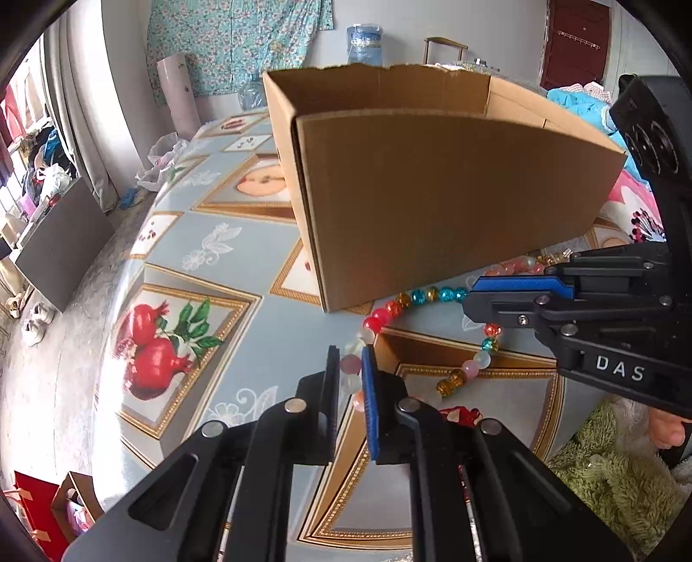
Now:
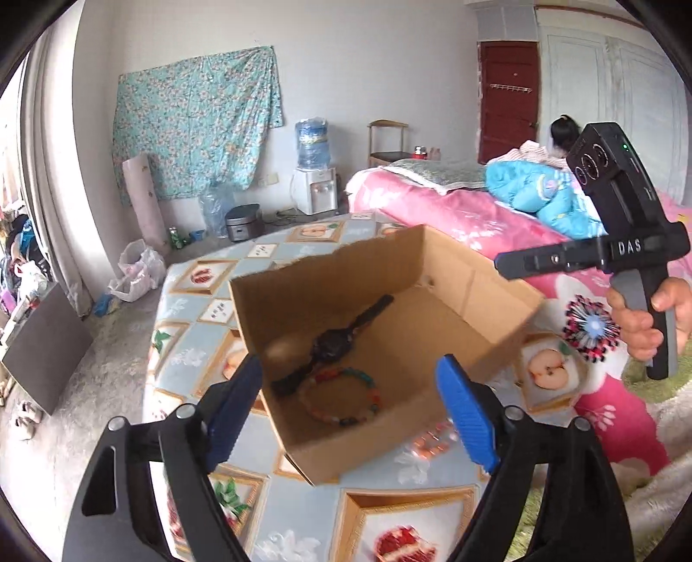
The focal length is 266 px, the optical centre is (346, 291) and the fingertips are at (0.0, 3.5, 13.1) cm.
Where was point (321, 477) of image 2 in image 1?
[344, 298]
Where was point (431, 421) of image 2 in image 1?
[508, 253]
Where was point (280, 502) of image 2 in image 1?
[268, 333]
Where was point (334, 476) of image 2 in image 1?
[364, 303]
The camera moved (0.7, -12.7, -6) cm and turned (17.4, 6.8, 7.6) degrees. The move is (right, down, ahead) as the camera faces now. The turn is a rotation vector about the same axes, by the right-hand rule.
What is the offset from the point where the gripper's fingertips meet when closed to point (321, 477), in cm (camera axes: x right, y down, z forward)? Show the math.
Same point in image 1: (344, 298)
Lens distortion: too large to triangulate
Estimated depth ≈ 19.8 cm
Right of the camera ≈ -2.3 cm
Down from the camera ≈ 16.9 cm
From the fingertips = (right, down, depth) - fingertips = (-2.3, 16.9, 19.8) - (0.0, 3.5, 13.1) = (-2.3, 13.4, 6.7) cm
Would the fingertips close on that exact spot? no
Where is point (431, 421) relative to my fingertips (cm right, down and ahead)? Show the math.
Same point in image 1: (508, 253)
Lens distortion: too large to triangulate
Estimated depth ≈ 24.0 cm
Right of the camera ≈ 8.8 cm
Down from the camera ≈ 13.4 cm
From the fingertips = (right, down, depth) - fingertips = (8.8, 13.4, 24.0) - (0.0, 3.5, 13.1) = (8.8, 9.9, 10.9) cm
Would the fingertips close on that exact spot? no
